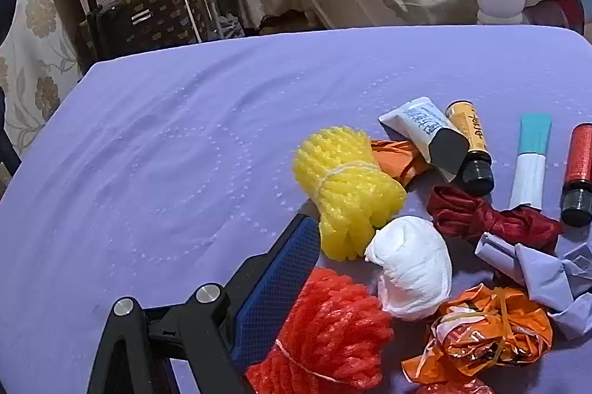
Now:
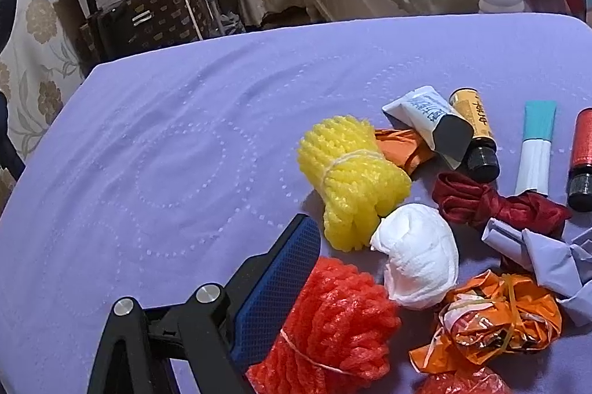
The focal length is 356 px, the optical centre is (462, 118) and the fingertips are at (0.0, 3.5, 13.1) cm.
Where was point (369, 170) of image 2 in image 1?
[364, 182]
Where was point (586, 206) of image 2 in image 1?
[579, 221]
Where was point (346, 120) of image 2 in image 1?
[342, 130]
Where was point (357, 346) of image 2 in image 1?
[350, 356]
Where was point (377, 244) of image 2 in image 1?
[371, 255]
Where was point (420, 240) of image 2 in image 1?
[414, 253]
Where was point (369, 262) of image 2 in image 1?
[363, 273]
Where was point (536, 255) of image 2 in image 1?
[528, 269]
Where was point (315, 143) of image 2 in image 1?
[311, 153]
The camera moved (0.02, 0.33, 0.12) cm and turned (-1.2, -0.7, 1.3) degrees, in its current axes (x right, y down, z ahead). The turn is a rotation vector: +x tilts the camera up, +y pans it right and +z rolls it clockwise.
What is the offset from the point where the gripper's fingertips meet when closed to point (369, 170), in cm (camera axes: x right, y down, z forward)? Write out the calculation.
Same point in image 1: (364, 182)
Lens distortion: small
With the camera's turn undone = (364, 182) rotated by (1.2, 0.7, -1.3) degrees = (370, 176)
Disparity in y = 176 − 170 = 6 px, too small to triangulate
Estimated depth ≈ 16.8 cm
Right of the camera = (x − centre x) × depth ÷ focal length = (369 − 462) × 16.8 ÷ 356 = -4.4 cm
Down from the camera = (y − centre y) × depth ÷ focal length = (170 − 118) × 16.8 ÷ 356 = 2.5 cm
Offset = (right, down, depth) − fingertips = (-4.4, 2.5, 16.8) − (0.0, 3.5, 13.1) = (-4.4, -1.0, 3.7) cm
Between the fingers? no
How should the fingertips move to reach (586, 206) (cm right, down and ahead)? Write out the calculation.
Same point in image 1: (579, 221)
Lens distortion: small
With the camera's turn undone = (579, 221) rotated by (1.2, 0.7, -1.3) degrees = (585, 211)
Disparity in y = 211 − 206 = 5 px, too small to triangulate
Estimated depth ≈ 19.2 cm
Right of the camera ≈ 7.2 cm
Down from the camera ≈ 5.1 cm
Offset = (right, down, depth) − fingertips = (7.2, 5.1, 19.2) − (0.0, 3.5, 13.1) = (7.2, 1.6, 6.1) cm
Between the fingers? no
